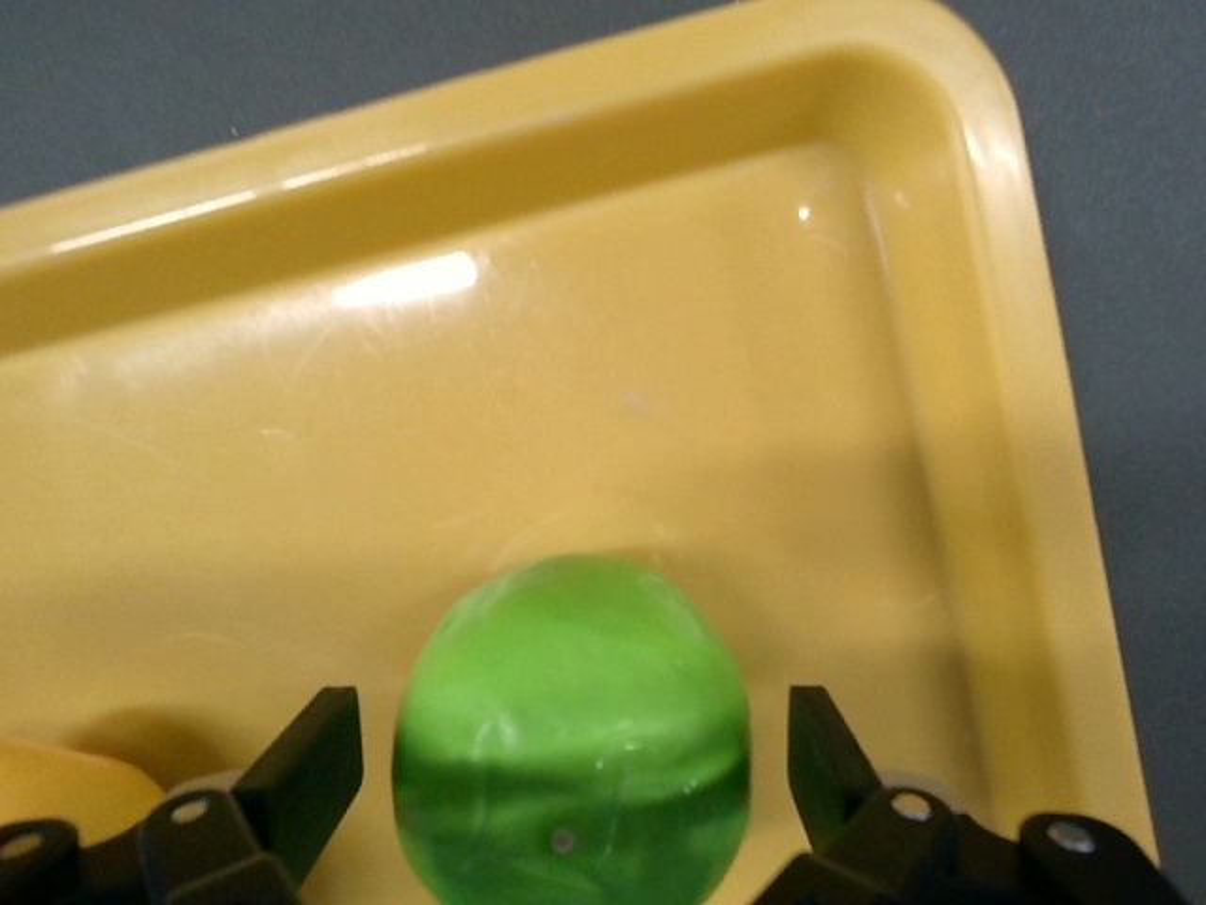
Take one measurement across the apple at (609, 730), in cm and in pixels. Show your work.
True span ≈ 6.7 cm
Endpoints: (396, 730), (750, 730)
Span in pixels = 750 - 396 = 354 px
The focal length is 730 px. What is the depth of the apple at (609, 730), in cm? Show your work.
Distance = focal length × true span / span in pixels = 730 × 6.7 / 354 = 13.8 cm
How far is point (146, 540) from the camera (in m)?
0.191
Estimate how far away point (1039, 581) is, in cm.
16.1
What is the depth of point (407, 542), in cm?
18.9
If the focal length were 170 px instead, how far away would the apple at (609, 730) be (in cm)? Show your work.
Distance = focal length × true span / span in pixels = 170 × 6.7 / 354 = 3.2 cm
